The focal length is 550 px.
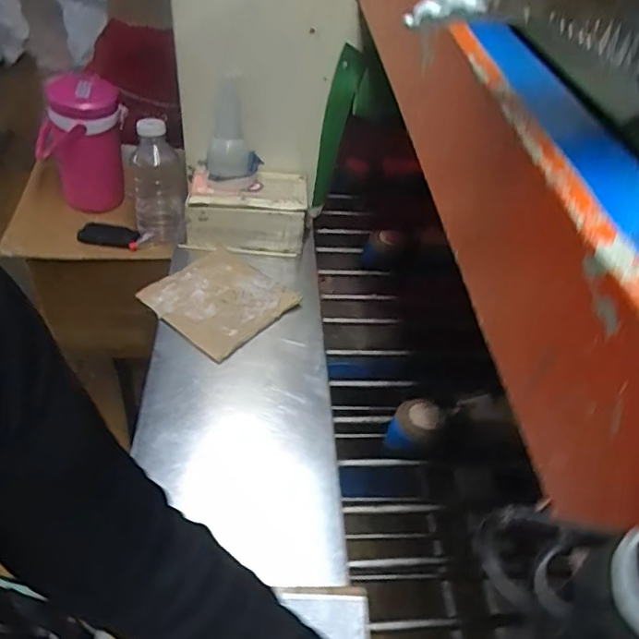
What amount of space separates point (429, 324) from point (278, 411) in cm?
33.6

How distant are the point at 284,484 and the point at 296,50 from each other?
0.678 m

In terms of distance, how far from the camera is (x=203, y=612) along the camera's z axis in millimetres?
381

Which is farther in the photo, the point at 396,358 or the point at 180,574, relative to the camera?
the point at 396,358

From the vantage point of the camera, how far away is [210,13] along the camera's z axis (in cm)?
88.7

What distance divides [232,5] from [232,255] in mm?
405

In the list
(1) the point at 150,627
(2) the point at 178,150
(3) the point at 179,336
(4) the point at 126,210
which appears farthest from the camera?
(4) the point at 126,210

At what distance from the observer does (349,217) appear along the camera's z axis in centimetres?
117.1

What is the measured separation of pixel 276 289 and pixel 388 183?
1.528 ft

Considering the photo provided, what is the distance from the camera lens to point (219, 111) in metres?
0.850

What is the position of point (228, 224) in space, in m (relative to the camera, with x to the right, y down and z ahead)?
(-0.147, -0.153, 0.884)

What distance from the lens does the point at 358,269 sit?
1.013 meters

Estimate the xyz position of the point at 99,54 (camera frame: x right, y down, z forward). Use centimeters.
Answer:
(-48.1, -58.0, 119.5)

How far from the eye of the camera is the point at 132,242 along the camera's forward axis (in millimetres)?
1054

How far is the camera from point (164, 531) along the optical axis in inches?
15.01

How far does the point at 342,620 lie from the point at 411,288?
55.8 cm

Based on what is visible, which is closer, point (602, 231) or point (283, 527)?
point (602, 231)

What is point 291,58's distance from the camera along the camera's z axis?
92.0 cm

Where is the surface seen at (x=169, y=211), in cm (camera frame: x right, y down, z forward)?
(-29.4, -21.1, 107.2)

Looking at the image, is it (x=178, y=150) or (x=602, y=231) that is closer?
(x=602, y=231)

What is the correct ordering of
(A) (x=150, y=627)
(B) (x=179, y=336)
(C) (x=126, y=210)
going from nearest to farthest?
1. (A) (x=150, y=627)
2. (B) (x=179, y=336)
3. (C) (x=126, y=210)

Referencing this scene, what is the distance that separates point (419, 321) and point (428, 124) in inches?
15.73

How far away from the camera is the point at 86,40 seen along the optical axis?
226.5 cm
